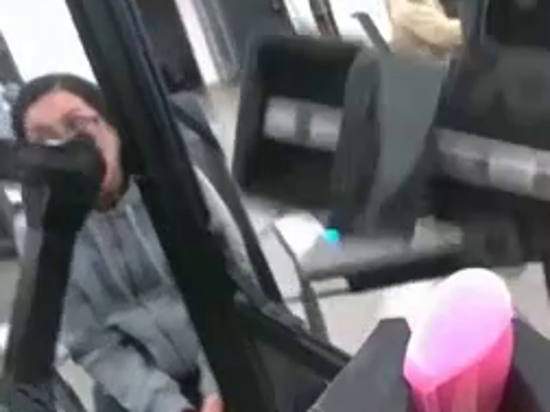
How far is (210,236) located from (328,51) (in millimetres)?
313

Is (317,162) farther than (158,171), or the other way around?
(158,171)

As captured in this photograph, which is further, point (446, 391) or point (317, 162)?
point (317, 162)

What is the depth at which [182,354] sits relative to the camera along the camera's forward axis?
1347 mm

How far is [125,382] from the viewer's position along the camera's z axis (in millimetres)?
1337

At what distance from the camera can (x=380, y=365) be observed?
8.6 centimetres

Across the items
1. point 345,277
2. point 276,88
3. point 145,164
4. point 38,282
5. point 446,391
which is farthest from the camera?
point 345,277

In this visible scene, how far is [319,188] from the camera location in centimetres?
24.1

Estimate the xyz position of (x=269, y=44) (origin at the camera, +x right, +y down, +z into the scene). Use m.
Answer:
(-0.001, -0.054, 0.241)

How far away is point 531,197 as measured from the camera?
21.9 centimetres

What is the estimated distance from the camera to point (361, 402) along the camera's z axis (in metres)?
0.08

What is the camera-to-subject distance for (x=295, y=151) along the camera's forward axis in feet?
0.81

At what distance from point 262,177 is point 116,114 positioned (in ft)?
0.97

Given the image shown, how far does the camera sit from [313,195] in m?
0.24

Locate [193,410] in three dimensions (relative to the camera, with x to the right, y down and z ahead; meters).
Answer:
(-0.145, 0.376, 1.327)

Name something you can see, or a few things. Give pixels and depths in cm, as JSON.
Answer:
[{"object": "pink-capped marker", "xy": [455, 360], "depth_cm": 7.9}, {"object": "seated person", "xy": [108, 297], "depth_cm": 131.7}]

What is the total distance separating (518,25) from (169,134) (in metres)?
0.34

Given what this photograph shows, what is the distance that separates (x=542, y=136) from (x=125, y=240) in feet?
3.71
